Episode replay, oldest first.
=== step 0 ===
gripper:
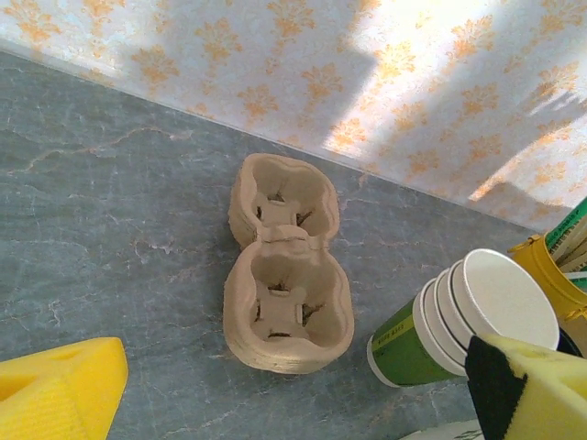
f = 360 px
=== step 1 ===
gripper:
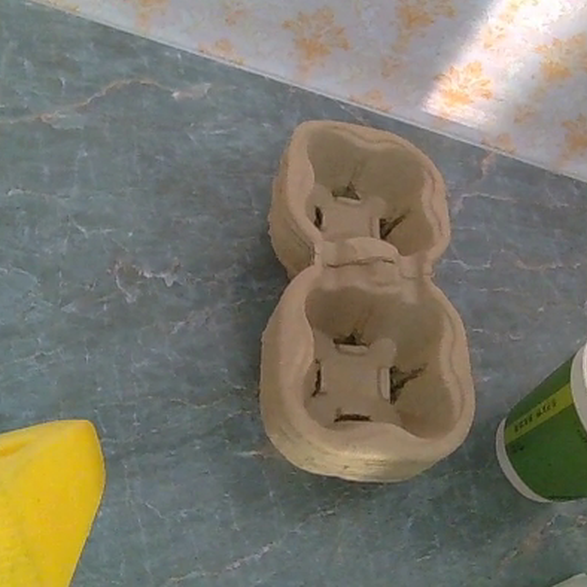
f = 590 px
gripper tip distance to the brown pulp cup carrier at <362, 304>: 23 cm
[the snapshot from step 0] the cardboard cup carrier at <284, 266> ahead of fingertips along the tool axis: 21 cm
